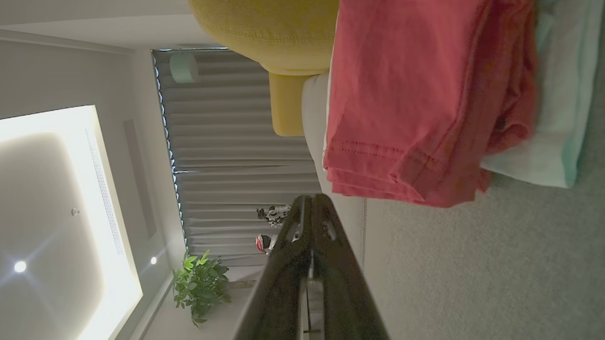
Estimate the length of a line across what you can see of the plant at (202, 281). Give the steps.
True size ≈ 68.6 cm
Opposite edges: (176, 303), (223, 265)
Apparent size = √((223 - 176)² + (303 - 265)²) = 60 px
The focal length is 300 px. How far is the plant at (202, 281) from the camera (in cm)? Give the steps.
Distance from the camera = focal length × true size / apparent size = 300 × 68.6 / 60 = 343.0 cm
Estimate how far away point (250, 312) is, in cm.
6.2
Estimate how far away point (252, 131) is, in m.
3.825
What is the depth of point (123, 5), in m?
1.615
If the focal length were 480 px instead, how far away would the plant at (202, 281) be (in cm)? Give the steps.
Distance from the camera = focal length × true size / apparent size = 480 × 68.6 / 60 = 548.8 cm
